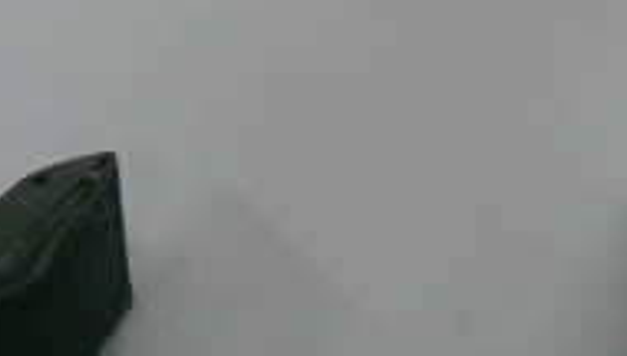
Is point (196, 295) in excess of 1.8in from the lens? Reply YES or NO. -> YES
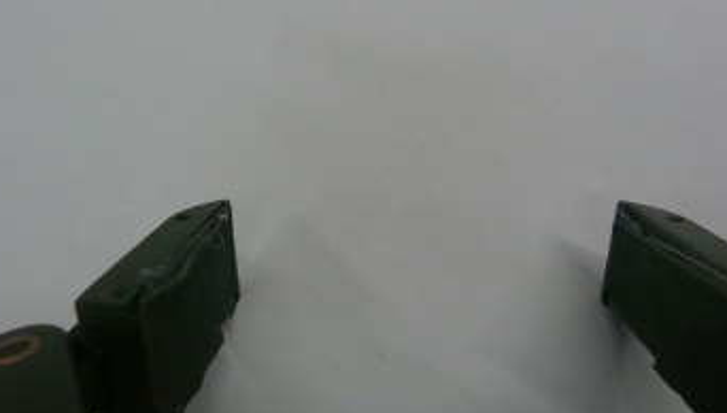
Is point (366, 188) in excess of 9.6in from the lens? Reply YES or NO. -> NO
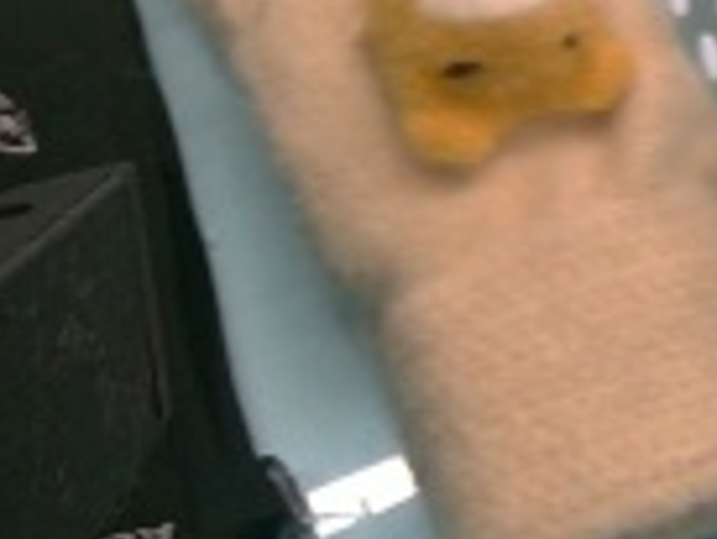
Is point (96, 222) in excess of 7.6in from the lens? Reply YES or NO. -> NO
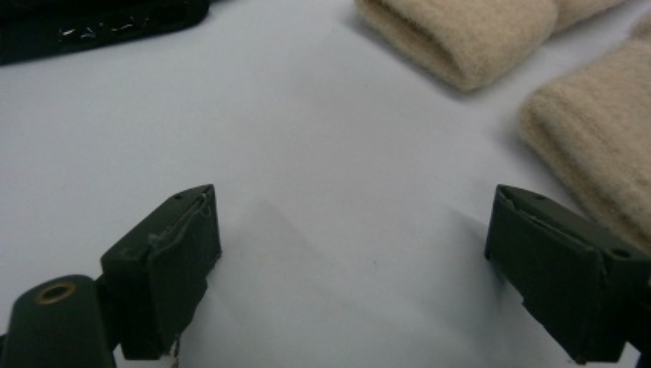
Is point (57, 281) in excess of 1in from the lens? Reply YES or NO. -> YES
